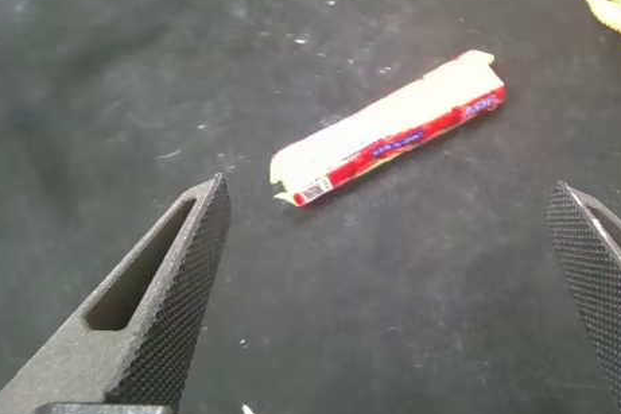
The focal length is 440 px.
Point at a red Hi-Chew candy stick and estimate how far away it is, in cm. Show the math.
Position in the image: (458, 92)
Endpoints: (277, 182), (493, 74)
Size in pixels = √((493 − 277)² + (182 − 74)²) = 241 px
Physical size ≈ 12.8 cm
Distance = focal length × physical size / size in pixels = 440 × 12.8 / 241 = 23.4 cm
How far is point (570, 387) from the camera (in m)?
0.177
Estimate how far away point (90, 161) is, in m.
0.291
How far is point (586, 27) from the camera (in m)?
0.246
